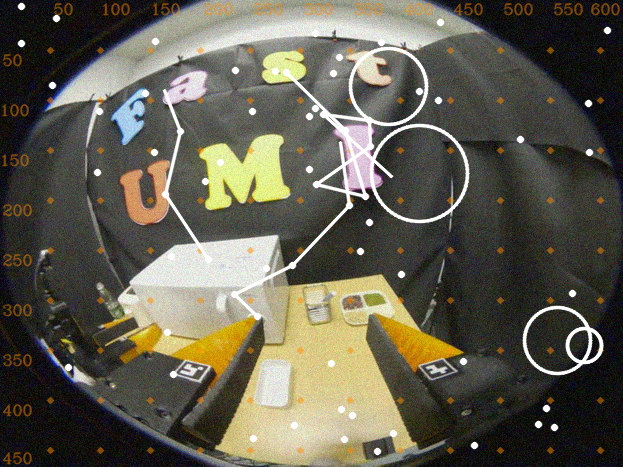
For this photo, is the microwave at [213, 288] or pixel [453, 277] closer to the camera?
microwave at [213, 288]
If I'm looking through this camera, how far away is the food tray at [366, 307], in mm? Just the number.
626
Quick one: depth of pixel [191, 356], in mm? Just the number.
76
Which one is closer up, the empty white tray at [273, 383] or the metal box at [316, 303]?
empty white tray
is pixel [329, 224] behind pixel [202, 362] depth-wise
Yes.
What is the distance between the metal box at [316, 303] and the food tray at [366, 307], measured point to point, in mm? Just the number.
168
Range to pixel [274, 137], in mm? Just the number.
764
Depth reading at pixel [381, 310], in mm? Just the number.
599
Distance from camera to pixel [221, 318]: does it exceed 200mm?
Yes.
